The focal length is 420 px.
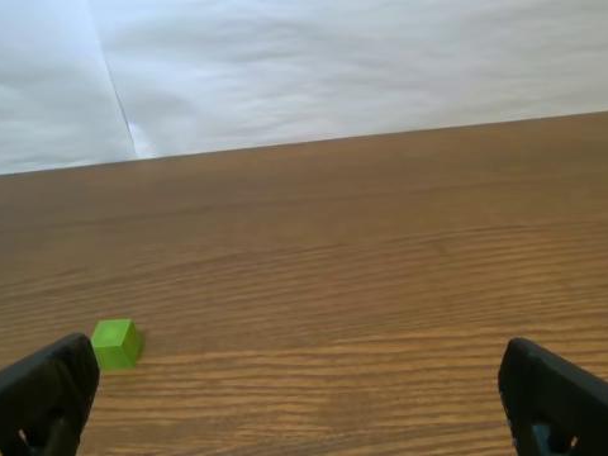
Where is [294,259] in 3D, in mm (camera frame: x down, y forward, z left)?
(30, 395, 9)

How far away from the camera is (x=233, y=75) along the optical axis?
56.5 centimetres

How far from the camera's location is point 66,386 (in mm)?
88

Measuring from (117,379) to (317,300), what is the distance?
164mm

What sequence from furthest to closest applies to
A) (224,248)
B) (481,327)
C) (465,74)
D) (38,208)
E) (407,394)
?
(465,74), (38,208), (224,248), (481,327), (407,394)

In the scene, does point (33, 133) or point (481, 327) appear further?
point (33, 133)

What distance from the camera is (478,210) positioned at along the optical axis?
434 millimetres

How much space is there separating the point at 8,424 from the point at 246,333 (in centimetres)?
25.7

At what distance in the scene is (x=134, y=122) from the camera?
59.6 centimetres

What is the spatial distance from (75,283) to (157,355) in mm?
143

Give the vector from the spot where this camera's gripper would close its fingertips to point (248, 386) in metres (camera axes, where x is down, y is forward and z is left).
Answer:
(0.080, 0.187, 0.037)

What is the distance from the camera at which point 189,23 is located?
52.6cm

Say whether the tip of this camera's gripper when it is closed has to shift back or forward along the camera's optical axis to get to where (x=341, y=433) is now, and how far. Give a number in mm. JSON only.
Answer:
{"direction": "forward", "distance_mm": 155}

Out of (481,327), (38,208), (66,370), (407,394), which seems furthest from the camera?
(38,208)

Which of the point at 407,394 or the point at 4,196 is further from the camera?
the point at 4,196

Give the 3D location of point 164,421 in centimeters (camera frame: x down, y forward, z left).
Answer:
(12.7, 26.8, 9.2)

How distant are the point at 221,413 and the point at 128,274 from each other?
190mm

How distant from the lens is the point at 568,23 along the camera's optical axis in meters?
0.55

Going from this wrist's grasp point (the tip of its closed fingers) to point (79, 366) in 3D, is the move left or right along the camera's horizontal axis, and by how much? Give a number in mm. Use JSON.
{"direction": "left", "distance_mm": 50}

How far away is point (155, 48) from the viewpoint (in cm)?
54.1

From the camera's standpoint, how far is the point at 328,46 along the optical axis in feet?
1.80

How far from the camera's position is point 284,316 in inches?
13.24

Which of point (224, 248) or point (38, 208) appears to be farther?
point (38, 208)

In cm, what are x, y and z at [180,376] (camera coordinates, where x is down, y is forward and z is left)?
(10.8, 29.6, 8.9)

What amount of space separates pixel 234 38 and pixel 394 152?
0.847 feet

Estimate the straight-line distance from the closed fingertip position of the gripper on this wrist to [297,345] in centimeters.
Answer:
22.1

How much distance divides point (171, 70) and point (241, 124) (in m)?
0.12
